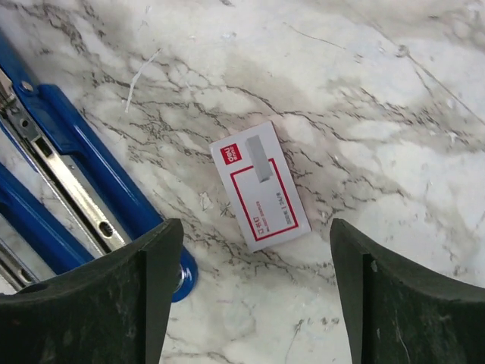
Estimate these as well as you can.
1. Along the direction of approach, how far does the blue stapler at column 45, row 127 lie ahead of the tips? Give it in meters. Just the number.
0.054
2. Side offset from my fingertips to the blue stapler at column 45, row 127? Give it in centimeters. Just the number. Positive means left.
11.4
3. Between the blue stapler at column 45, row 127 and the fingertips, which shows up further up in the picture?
the blue stapler at column 45, row 127
